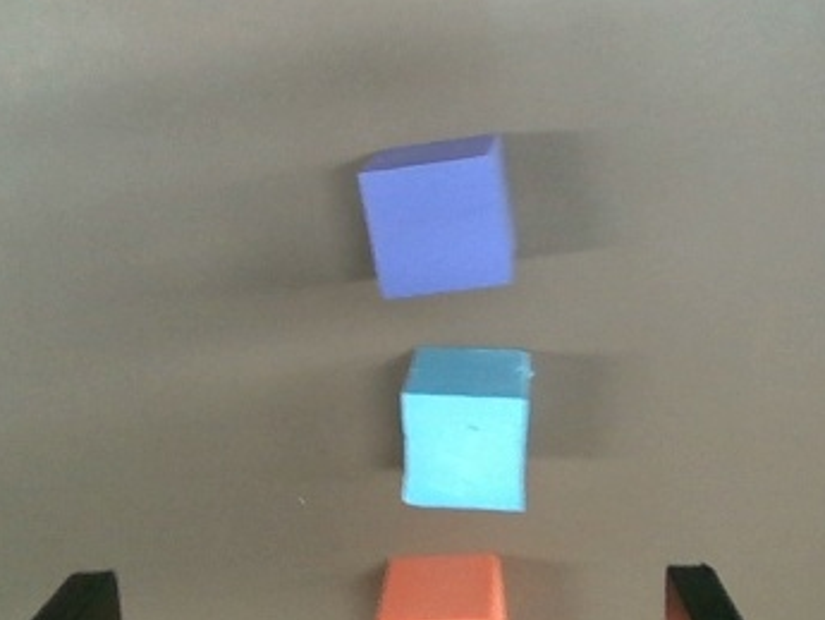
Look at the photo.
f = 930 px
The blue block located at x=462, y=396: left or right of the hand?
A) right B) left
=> A
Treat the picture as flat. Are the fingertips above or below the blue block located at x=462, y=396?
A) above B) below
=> B
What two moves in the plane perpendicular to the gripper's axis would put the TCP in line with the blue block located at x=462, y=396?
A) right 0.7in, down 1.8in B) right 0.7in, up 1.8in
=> A
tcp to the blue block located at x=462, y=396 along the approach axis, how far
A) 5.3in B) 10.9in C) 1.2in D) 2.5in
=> B
